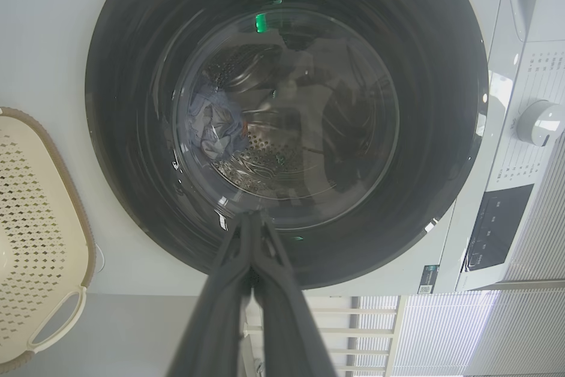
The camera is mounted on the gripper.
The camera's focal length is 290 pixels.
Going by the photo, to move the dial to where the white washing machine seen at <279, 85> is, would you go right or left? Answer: left
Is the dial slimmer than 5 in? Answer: yep
